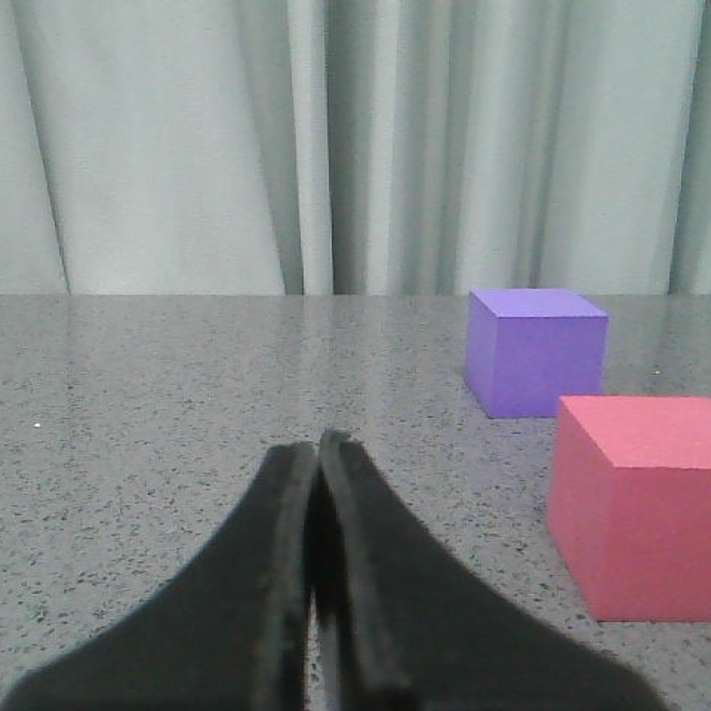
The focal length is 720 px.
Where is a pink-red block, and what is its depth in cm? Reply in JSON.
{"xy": [665, 511], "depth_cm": 23.9}
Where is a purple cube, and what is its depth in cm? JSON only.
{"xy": [535, 339], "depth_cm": 39.7}
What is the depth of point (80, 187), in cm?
64.8
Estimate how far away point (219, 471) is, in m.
0.352
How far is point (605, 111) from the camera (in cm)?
63.9
